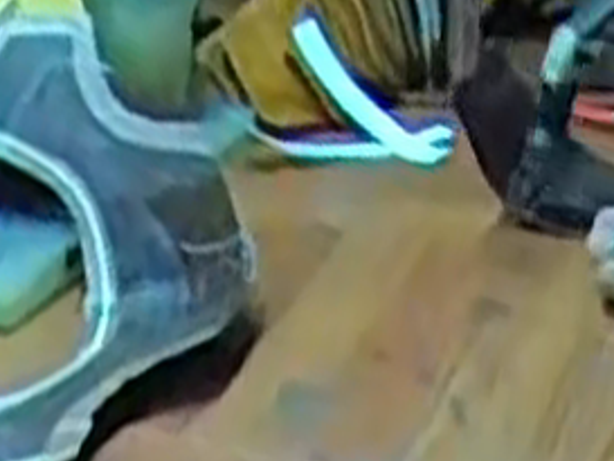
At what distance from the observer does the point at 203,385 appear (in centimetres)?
81.0

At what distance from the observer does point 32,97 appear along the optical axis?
0.954 m

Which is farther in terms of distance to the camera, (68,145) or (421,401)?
(68,145)

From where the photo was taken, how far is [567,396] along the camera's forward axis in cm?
77.2

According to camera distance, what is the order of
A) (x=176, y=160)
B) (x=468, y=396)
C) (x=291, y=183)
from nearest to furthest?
(x=468, y=396) → (x=176, y=160) → (x=291, y=183)

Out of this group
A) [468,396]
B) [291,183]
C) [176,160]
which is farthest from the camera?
[291,183]

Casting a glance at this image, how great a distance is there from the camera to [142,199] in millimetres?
934

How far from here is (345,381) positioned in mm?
836

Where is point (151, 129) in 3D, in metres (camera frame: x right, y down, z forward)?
(-0.080, -0.053, 0.934)

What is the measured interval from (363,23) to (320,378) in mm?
463

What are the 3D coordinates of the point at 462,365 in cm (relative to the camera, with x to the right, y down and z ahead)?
(7.4, 6.4, 83.8)

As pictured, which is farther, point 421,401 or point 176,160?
point 176,160

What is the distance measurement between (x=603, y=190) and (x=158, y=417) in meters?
0.319

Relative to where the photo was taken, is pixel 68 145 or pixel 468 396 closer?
pixel 468 396

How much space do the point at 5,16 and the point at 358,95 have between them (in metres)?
0.274

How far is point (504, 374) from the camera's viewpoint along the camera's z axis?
833mm

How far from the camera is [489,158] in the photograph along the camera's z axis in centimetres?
97.7

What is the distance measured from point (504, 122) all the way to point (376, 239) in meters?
0.093

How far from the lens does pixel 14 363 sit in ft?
2.896

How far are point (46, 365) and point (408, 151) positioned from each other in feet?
1.015

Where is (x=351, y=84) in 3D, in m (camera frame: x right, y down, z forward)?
(0.029, -0.096, 1.163)

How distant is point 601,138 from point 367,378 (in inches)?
13.14

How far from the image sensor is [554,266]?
3.183 ft
